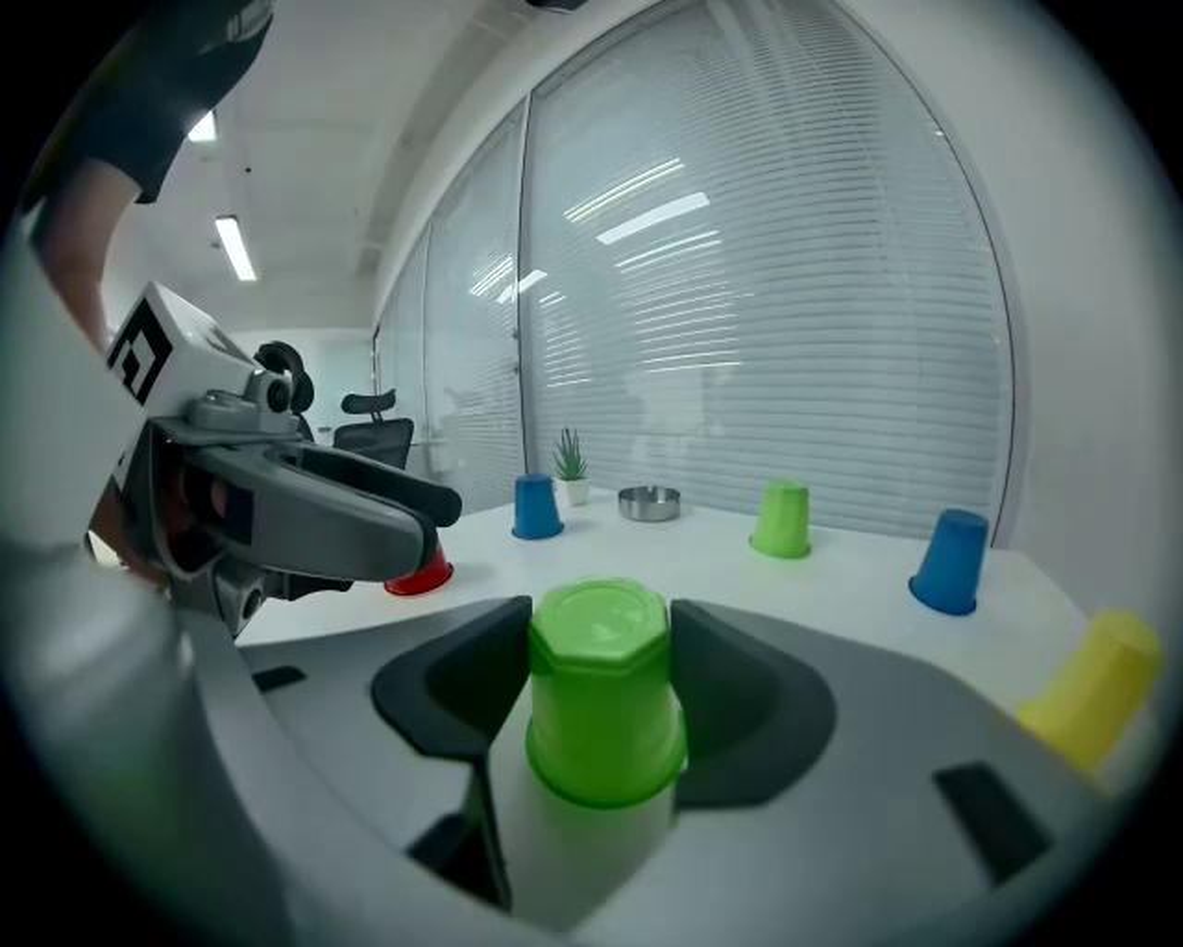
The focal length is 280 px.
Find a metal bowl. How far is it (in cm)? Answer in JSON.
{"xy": [647, 504], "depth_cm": 38.8}
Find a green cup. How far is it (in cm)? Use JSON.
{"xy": [782, 528], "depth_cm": 26.2}
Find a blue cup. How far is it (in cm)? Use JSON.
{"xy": [536, 511], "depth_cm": 34.3}
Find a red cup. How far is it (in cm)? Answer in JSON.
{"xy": [437, 574], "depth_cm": 22.9}
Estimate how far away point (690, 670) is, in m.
0.074
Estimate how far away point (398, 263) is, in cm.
187.3
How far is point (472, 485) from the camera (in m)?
1.189
